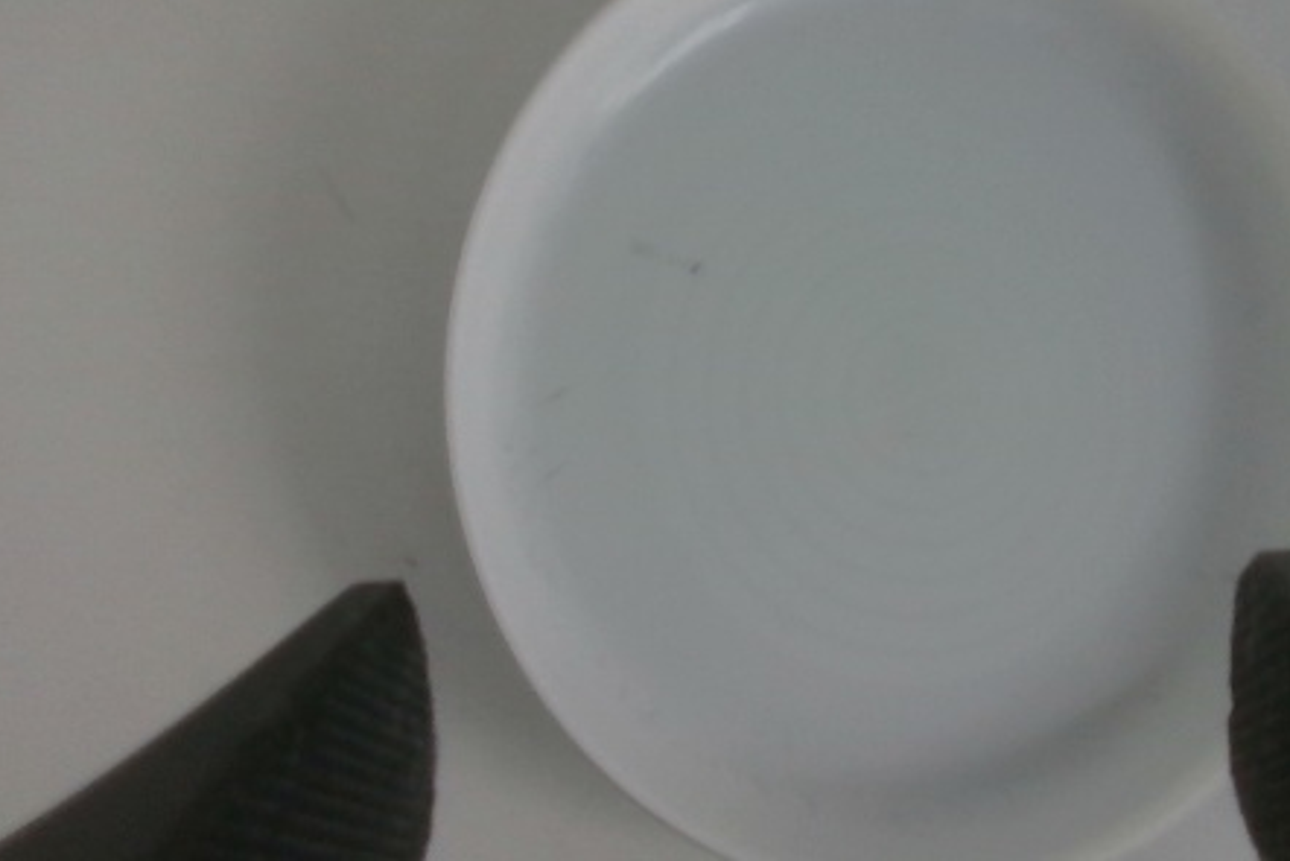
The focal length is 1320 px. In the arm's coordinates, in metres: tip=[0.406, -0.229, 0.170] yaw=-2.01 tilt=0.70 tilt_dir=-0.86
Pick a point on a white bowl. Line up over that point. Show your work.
White bowl: at (914, 375)
Spot straight below the gripper: (612, 672)
Offset right in the picture ≈ 0.060 m
Offset up in the picture ≈ 0.055 m
Picture right, in the arm's axes = (cos(yaw), sin(yaw)) = (cos(-2.01), sin(-2.01)) = (-0.425, -0.905)
Picture up, in the arm's axes = (-sin(yaw), cos(yaw)) = (0.905, -0.425)
Move = offset right · picture right + offset up · picture up = 0.060 · (-0.425, -0.905) + 0.055 · (0.905, -0.425) = (0.024, -0.078) m
New position = tip + move = (0.406, -0.229) + (0.024, -0.078) = (0.430, -0.307) m
Length of the move = √(0.024² + (-0.078)²) = 0.082 m
Lined up before moving (within 0.02 m)? 0.082 ≥ 0.02, so no
